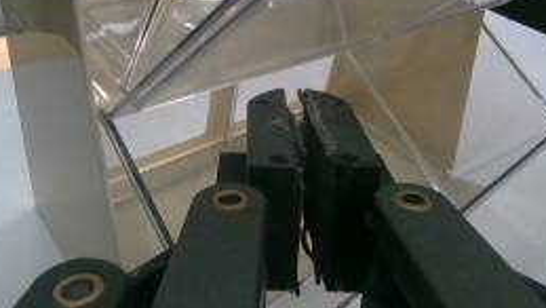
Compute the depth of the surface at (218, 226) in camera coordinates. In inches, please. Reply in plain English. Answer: Along the camera's viewing axis, the surface at (218, 226) is 2.6 in out.
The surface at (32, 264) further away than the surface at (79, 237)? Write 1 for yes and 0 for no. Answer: 1
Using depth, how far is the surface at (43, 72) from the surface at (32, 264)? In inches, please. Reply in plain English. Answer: The actual distance between the surface at (43, 72) and the surface at (32, 264) is close to 4.6 in.
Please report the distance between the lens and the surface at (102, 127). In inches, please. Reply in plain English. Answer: In this image, the depth of the surface at (102, 127) is roughly 5.8 in.
